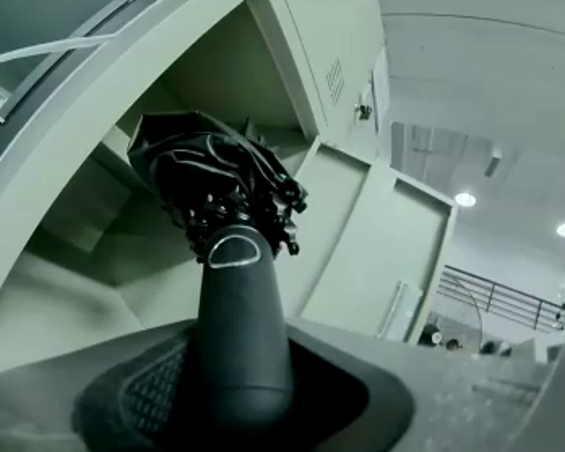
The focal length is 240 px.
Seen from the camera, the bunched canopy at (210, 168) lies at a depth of 0.12 m.
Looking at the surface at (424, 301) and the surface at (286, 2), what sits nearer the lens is the surface at (286, 2).
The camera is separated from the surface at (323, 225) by 0.36 m.
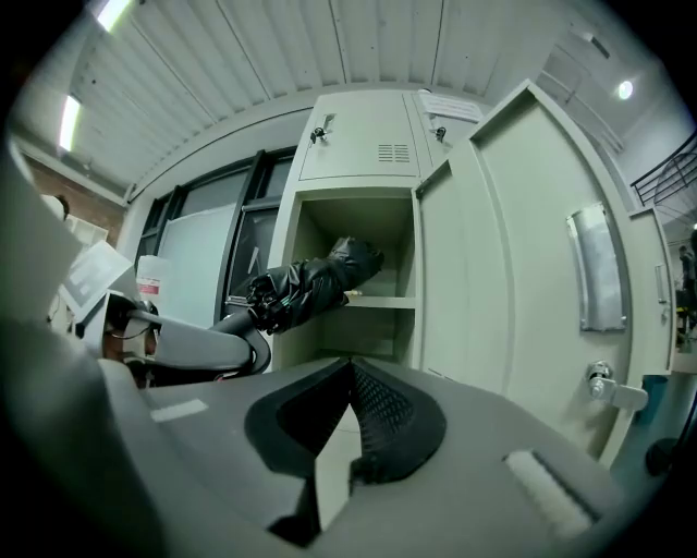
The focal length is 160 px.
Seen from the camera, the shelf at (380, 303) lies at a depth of 0.30 m.
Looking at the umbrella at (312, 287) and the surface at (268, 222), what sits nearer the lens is the umbrella at (312, 287).
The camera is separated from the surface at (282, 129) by 1.11 m.
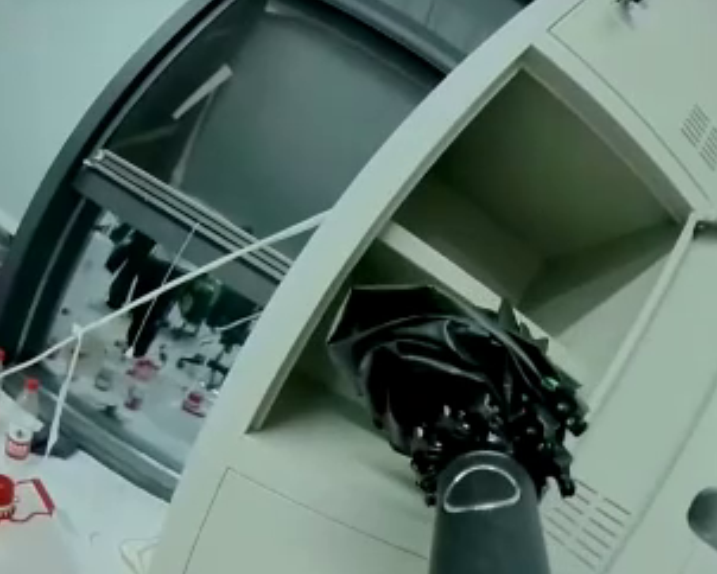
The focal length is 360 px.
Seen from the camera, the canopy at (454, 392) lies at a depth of 0.11 m.
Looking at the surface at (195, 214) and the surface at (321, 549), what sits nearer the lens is the surface at (321, 549).
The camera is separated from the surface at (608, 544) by 0.17 m.
